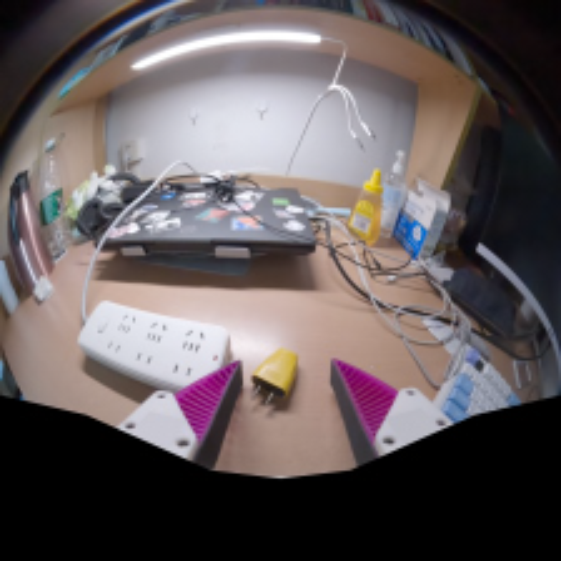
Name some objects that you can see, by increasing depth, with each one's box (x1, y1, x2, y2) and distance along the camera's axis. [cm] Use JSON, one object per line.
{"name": "white power strip", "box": [118, 391, 198, 461], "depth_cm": 7.1}
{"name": "white power strip", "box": [78, 301, 230, 393], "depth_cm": 16.8}
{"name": "yellow plug adapter", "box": [253, 348, 298, 403], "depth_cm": 17.3}
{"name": "black laptop with stickers", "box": [105, 185, 316, 258], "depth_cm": 30.2}
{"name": "blue and white box", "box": [393, 178, 451, 258], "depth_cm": 36.3}
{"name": "yellow glue bottle", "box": [348, 168, 383, 245], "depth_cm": 38.6}
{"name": "clear pump bottle", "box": [381, 150, 408, 238], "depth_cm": 38.9}

